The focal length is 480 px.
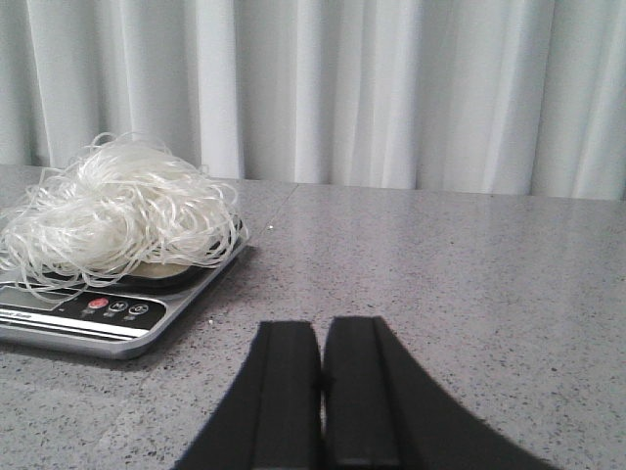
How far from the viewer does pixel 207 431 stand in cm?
7.1

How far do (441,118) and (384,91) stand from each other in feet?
0.297

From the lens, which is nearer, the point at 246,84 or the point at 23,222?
the point at 23,222

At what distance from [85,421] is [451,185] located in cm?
58.9

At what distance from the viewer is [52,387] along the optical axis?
27.3 centimetres

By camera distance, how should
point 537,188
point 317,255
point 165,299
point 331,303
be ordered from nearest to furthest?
point 165,299, point 331,303, point 317,255, point 537,188

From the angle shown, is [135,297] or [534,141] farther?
[534,141]

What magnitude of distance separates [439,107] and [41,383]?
58.8 cm

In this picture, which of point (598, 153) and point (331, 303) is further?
point (598, 153)

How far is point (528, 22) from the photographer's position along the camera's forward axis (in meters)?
0.610

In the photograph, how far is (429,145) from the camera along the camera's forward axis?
0.703 m

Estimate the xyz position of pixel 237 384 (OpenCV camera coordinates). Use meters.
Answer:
(-0.013, 0.028, 0.083)

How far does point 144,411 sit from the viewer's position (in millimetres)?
255

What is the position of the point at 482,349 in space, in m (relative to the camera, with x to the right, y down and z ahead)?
(0.113, 0.082, 0.317)

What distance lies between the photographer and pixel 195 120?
0.762 meters

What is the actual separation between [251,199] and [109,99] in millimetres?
322

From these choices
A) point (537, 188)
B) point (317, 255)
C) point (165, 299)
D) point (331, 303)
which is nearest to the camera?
point (165, 299)

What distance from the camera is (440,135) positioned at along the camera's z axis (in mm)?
699

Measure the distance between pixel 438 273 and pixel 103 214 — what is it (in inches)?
10.88

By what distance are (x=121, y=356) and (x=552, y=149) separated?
24.50 inches

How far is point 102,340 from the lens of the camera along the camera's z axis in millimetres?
283

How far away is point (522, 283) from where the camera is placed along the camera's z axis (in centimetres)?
41.0

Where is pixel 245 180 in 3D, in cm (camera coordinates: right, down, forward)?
(-9.7, -6.5, 72.8)
